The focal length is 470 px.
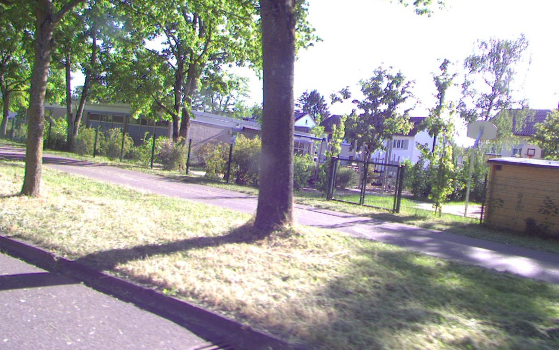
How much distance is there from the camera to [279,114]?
7252 millimetres

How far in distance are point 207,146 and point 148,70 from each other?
1103 centimetres

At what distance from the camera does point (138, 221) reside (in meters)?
7.93

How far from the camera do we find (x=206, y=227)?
311 inches

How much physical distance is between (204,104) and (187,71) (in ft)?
163

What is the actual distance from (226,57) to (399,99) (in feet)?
78.6

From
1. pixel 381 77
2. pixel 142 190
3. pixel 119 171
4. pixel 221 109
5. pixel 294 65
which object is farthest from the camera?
pixel 221 109

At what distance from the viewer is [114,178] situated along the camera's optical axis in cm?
1612

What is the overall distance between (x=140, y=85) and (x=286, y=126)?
18921 millimetres

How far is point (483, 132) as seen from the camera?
57.0 feet

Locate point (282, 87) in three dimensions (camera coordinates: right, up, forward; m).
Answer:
(0.06, 1.29, 7.23)

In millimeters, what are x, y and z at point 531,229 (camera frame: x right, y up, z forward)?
(6585, -1356, 11856)

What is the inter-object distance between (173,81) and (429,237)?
18.0 meters

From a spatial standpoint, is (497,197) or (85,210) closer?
(85,210)

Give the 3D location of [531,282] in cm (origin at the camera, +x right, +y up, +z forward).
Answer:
(349, -143, 631)

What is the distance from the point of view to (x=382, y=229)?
10646 mm

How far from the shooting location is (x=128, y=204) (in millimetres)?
9959

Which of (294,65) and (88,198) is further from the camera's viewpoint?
(88,198)

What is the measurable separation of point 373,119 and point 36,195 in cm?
3768

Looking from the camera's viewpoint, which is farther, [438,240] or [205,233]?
[438,240]

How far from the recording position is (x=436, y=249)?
8.80m

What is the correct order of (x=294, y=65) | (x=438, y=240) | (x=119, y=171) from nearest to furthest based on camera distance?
(x=294, y=65)
(x=438, y=240)
(x=119, y=171)

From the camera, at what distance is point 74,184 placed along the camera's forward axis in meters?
12.7
